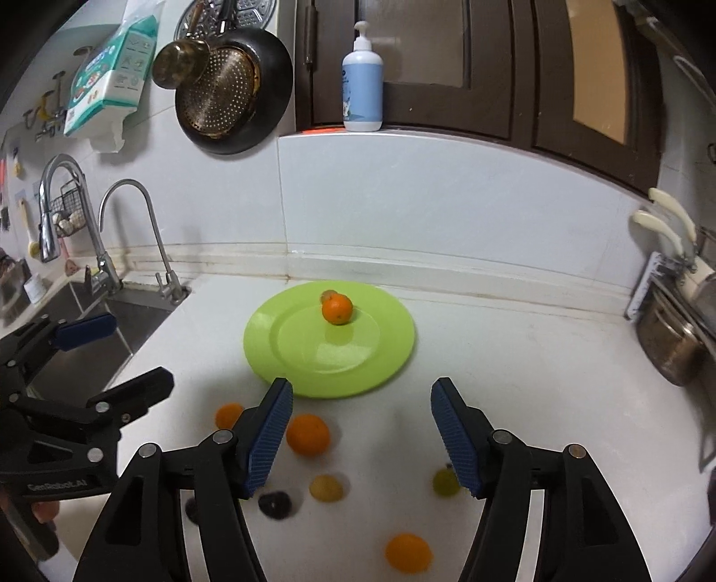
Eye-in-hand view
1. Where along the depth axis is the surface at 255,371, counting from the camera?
11.3 in.
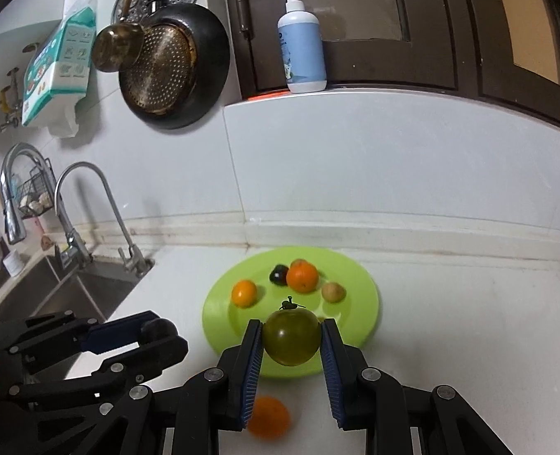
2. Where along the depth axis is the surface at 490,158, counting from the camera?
10.7 in.
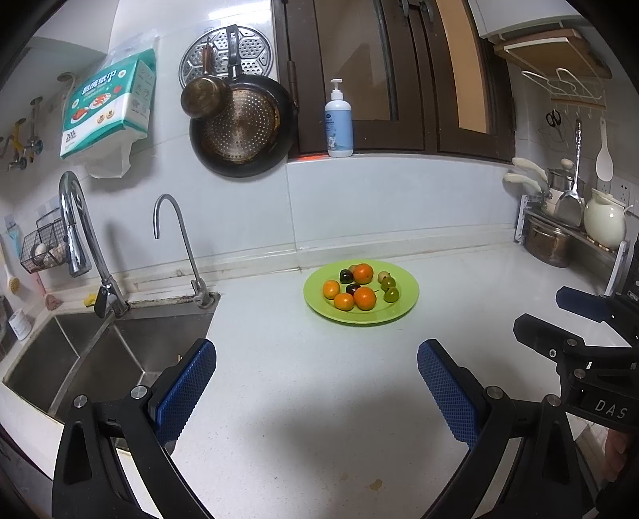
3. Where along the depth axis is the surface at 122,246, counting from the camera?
20.0 in.
